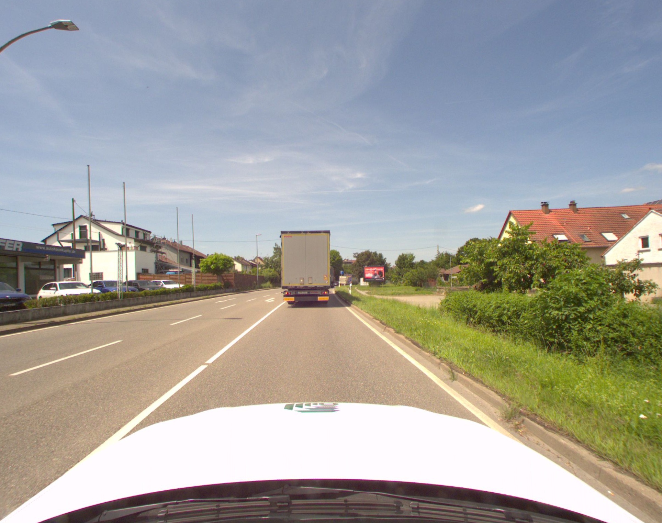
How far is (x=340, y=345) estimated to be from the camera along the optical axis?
740cm

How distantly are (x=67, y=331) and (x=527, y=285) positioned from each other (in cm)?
1518

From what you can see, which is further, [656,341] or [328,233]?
[328,233]

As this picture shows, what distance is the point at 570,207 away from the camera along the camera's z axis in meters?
40.6

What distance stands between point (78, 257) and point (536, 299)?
106ft

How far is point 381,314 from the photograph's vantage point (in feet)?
39.6

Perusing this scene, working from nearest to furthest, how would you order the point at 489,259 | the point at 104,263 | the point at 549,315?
the point at 549,315, the point at 489,259, the point at 104,263

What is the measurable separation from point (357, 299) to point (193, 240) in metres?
17.1

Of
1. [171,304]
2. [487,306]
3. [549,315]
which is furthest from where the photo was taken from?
[171,304]

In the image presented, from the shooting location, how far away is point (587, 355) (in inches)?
251

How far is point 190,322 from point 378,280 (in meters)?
51.4

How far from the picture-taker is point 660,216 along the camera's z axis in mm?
25788

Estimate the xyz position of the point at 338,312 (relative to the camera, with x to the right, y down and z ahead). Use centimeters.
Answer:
(27, 224, 1468)

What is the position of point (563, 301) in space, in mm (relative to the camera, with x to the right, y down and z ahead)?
(4937, 873, 7511)

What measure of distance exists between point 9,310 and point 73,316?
95.9 inches

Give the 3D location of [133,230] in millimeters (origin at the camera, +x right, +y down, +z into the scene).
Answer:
(-28168, -4287, 45579)

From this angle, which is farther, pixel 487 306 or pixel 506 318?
pixel 487 306

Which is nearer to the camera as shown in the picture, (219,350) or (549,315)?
(219,350)

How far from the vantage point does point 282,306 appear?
18.1m

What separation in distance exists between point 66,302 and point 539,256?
18.6 m

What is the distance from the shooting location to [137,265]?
123ft

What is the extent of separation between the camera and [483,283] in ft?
45.2

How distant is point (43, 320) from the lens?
39.0ft
